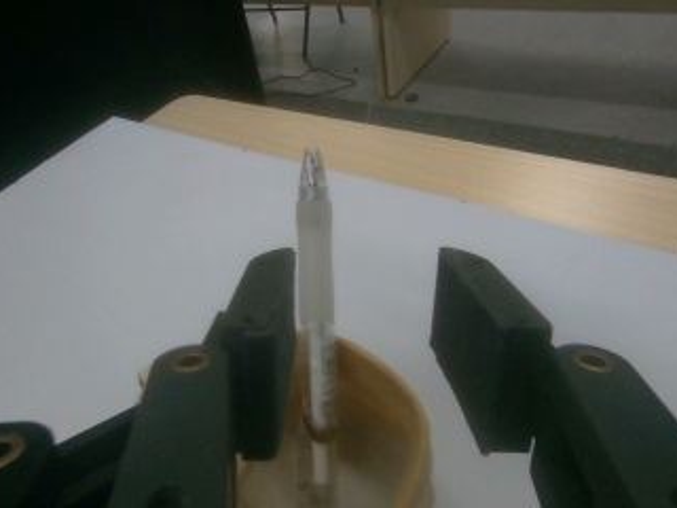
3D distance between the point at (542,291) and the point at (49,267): 0.34 m
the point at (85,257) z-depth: 0.34 m
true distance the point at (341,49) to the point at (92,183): 1.95 m
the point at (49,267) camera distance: 0.33 m
